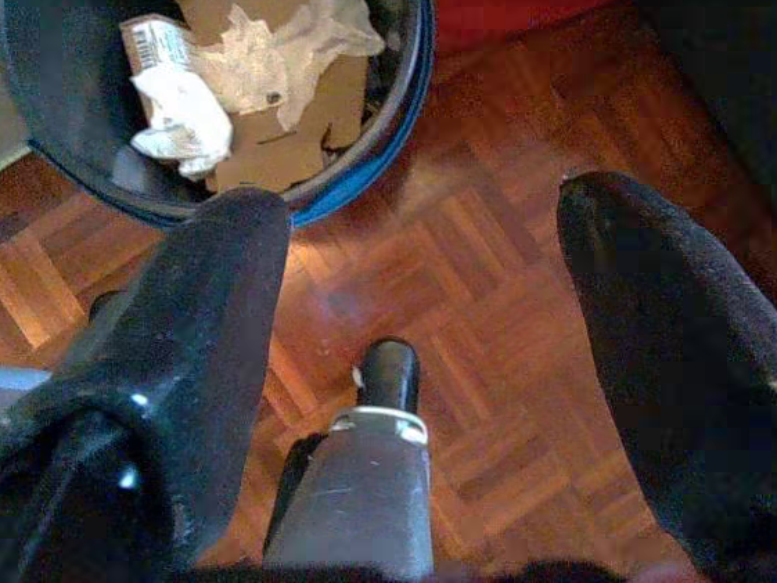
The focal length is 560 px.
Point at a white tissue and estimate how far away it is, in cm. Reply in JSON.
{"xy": [190, 129], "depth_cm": 48.1}
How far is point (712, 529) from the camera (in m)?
0.06
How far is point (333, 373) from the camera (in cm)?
65.6
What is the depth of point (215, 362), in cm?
6.3
